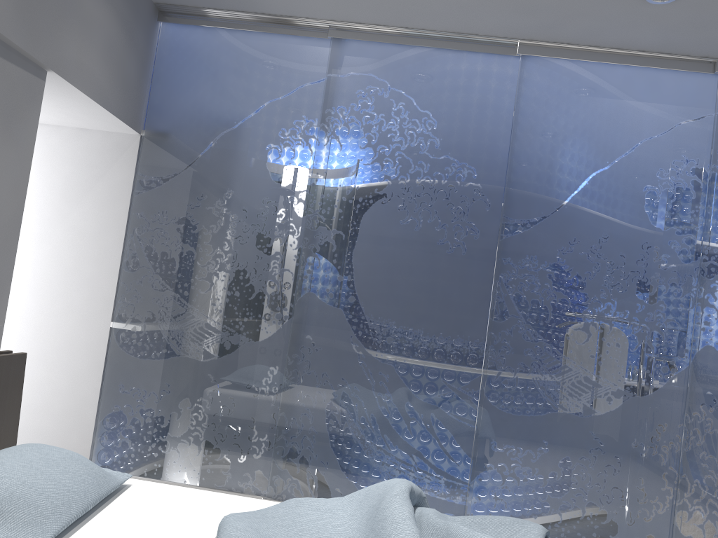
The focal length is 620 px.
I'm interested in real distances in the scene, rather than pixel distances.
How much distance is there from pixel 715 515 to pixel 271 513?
7.98 ft

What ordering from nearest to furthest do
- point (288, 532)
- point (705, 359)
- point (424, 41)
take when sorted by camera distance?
point (288, 532) → point (705, 359) → point (424, 41)

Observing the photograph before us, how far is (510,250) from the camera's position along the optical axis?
3.37 meters

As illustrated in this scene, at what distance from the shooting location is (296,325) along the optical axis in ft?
11.3

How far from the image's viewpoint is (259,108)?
3573mm

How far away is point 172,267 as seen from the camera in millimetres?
3542

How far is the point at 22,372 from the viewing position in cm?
240

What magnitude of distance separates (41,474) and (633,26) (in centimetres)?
321

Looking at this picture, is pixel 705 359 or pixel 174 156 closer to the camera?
pixel 705 359

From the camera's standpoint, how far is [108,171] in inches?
143

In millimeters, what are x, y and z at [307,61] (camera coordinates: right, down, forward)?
(-296, -1191, 3574)

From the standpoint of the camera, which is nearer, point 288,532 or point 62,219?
point 288,532

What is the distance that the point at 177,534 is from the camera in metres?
1.87

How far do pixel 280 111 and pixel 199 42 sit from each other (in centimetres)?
64

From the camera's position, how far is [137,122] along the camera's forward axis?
3.56 m

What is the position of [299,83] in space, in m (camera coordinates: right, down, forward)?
(-0.34, -1.07, 3.57)

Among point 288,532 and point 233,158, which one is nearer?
point 288,532

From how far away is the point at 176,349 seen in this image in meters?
3.51

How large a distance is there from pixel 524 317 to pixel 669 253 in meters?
0.84

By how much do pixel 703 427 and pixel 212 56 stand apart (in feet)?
11.0

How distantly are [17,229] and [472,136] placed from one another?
90.5 inches

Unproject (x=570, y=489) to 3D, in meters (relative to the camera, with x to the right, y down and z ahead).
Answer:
(1.11, 1.16, 3.26)

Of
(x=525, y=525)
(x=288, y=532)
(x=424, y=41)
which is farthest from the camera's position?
(x=424, y=41)
